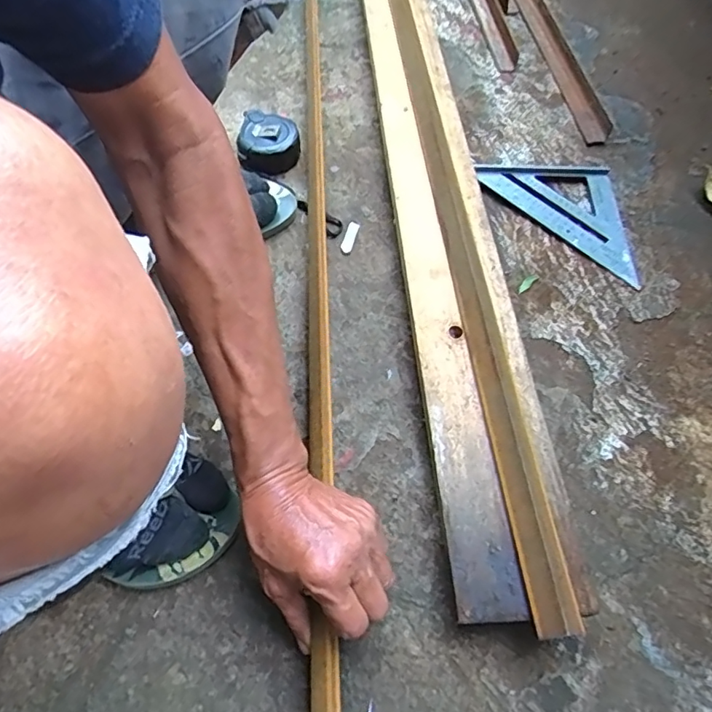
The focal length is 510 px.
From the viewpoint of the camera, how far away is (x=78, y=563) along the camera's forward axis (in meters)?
0.143

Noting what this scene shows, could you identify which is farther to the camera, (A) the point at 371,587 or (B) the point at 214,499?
(B) the point at 214,499

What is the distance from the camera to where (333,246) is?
60.9 centimetres

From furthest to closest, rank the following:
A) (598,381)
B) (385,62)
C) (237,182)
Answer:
(385,62)
(598,381)
(237,182)

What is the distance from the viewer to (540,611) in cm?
36.5

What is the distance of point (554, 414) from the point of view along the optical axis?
1.636ft

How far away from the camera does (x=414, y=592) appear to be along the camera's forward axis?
417 mm

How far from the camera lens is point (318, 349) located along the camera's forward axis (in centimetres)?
49.1

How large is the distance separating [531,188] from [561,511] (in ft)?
1.359

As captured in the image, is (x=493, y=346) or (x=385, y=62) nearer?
(x=493, y=346)

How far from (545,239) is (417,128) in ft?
0.722

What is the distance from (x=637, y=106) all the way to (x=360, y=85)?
0.402 meters

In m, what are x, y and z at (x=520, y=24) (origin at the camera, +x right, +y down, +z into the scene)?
(0.271, -0.545, 0.841)

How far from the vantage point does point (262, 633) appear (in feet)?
1.318

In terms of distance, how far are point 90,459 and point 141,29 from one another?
23.1cm

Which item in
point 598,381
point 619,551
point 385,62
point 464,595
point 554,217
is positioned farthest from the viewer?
point 385,62

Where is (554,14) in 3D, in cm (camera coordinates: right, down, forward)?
(33.7, -58.1, 86.9)

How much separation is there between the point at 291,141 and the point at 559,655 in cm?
61.1

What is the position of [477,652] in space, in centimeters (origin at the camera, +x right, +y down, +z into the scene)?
(9.4, 22.9, 39.5)

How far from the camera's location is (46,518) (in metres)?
0.108

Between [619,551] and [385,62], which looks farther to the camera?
[385,62]

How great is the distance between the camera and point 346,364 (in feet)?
1.727

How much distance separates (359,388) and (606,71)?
683mm
